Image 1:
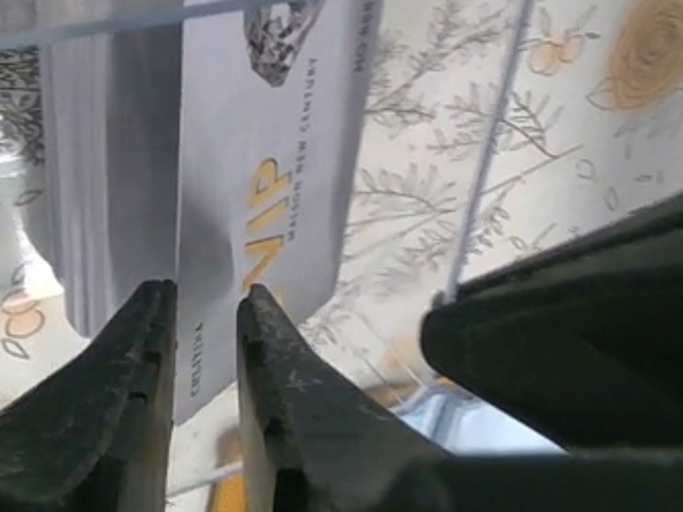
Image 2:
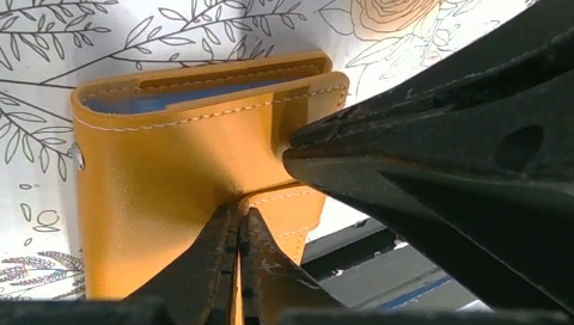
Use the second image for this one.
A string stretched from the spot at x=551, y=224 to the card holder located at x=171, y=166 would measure 8.4 centimeters.
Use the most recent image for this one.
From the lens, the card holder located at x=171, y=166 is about 12.7 centimeters away.
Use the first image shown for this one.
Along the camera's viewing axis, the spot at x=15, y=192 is 17.3 centimeters out.
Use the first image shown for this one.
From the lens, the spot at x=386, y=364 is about 28.7 centimeters away.
